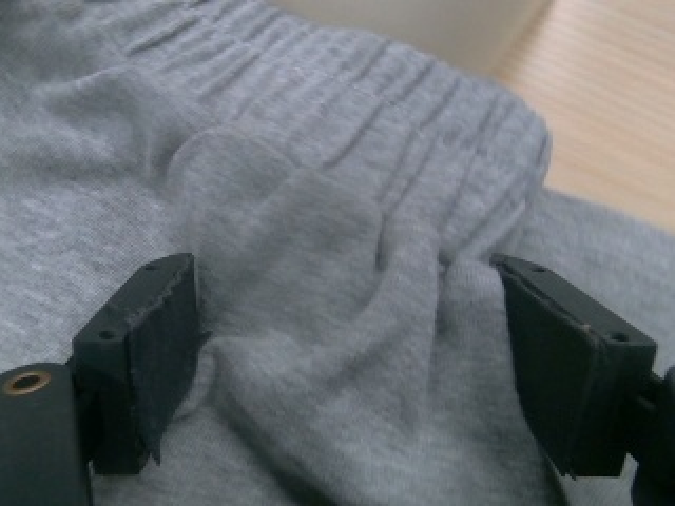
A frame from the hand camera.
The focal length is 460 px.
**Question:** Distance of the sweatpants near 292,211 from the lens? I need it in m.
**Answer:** 0.111 meters

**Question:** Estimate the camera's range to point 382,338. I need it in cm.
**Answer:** 9.3 centimeters

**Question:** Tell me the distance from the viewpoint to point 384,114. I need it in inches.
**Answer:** 5.8 inches

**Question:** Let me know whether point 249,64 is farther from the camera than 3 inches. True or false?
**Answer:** True

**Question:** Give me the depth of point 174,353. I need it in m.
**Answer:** 0.082 meters

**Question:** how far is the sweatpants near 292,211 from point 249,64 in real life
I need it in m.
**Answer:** 0.080 meters

